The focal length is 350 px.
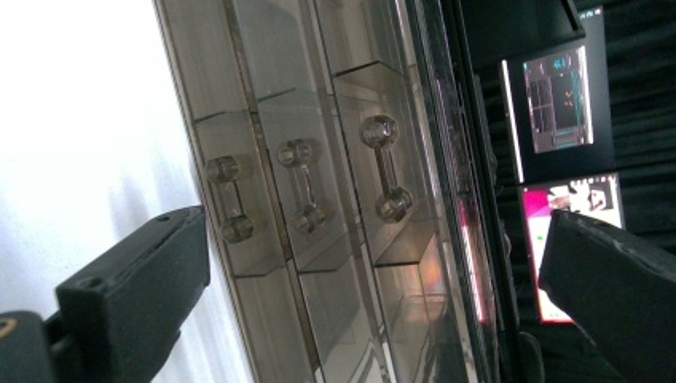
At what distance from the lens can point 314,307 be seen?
14.4 centimetres

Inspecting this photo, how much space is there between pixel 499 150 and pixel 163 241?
148.1cm

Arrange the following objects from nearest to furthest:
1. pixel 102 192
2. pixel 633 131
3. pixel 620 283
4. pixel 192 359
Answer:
1. pixel 620 283
2. pixel 102 192
3. pixel 192 359
4. pixel 633 131

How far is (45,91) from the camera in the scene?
4.08 inches

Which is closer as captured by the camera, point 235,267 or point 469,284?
point 469,284

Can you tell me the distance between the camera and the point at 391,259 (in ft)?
0.425

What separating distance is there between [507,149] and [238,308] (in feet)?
4.666

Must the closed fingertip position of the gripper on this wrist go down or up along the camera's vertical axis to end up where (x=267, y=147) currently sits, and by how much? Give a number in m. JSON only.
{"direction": "up", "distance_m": 0.024}

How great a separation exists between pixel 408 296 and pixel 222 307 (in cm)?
8.3

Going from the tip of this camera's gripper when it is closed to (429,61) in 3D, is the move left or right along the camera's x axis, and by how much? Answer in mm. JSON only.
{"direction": "right", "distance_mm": 22}

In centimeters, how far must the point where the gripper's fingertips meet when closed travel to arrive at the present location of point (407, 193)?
1.9

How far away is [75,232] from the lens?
10.6 cm

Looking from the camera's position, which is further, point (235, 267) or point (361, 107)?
point (235, 267)

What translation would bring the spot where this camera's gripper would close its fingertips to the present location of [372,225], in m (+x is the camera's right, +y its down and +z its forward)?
(0.004, 0.006, 0.017)

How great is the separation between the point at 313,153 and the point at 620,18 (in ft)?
5.908

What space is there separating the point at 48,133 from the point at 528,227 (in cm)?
150.8

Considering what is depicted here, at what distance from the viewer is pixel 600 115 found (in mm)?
1260

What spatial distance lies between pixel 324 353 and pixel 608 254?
11.4cm

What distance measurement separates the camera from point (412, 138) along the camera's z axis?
119 millimetres

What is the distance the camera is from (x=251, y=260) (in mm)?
150

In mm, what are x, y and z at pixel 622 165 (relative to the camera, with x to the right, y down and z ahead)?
(1198, -110, 1446)

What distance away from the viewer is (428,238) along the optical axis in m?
0.124

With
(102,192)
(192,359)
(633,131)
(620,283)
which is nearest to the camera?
(620,283)

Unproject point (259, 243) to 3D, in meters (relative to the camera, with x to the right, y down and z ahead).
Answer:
(-0.033, 0.022, 0.146)

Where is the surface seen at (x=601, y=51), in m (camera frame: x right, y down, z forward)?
(0.955, -0.504, 1.243)

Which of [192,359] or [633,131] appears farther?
[633,131]

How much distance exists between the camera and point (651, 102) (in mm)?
1380
